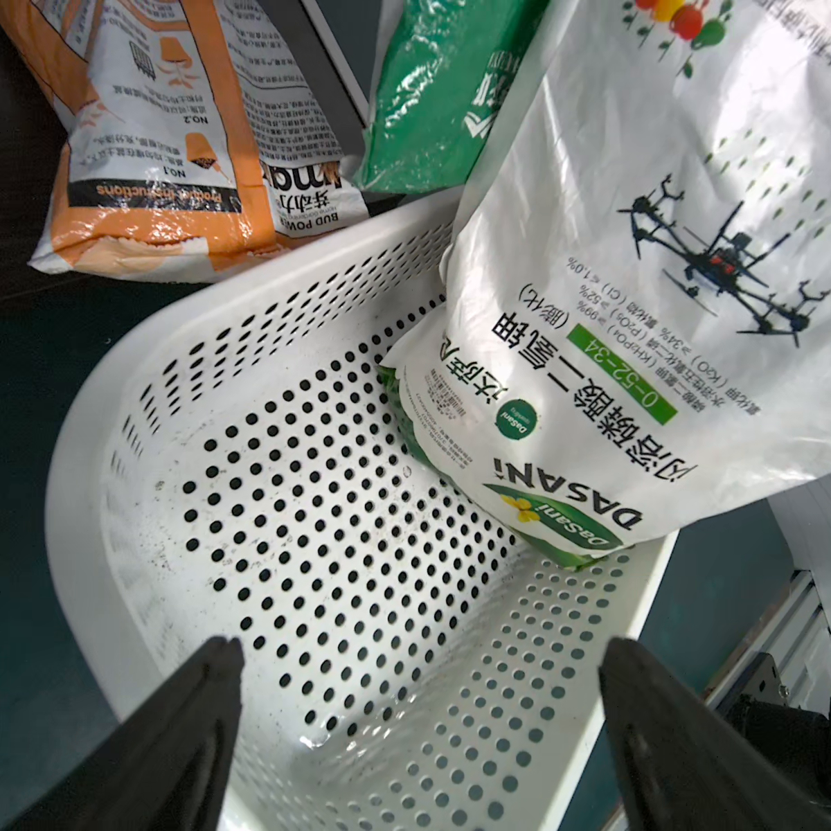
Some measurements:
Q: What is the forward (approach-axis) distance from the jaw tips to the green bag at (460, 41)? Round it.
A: 0.13 meters more.
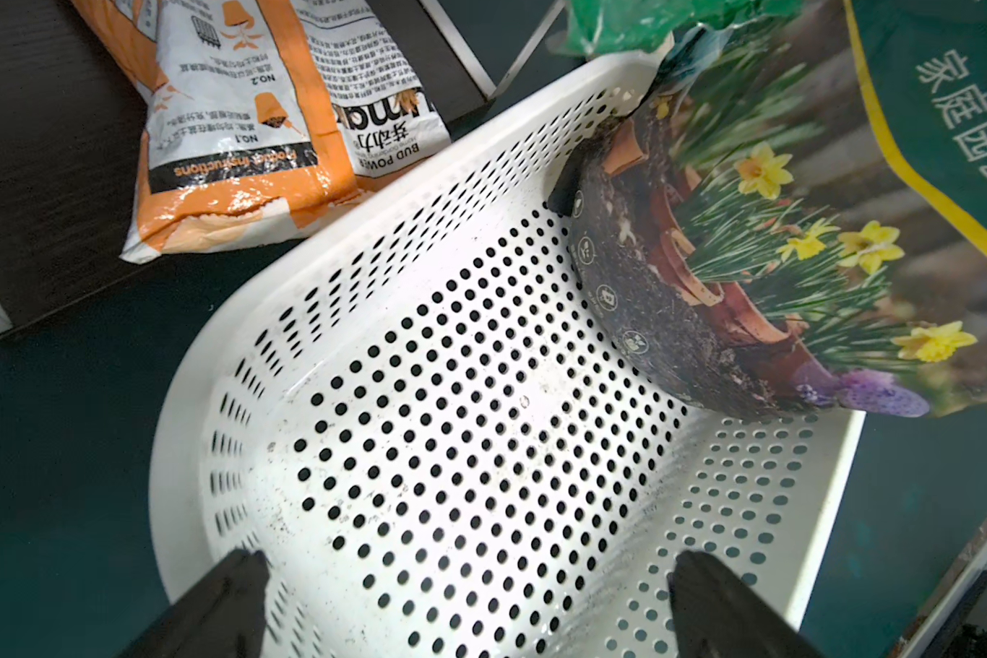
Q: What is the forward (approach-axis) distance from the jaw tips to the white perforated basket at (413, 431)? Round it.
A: 0.13 meters more.
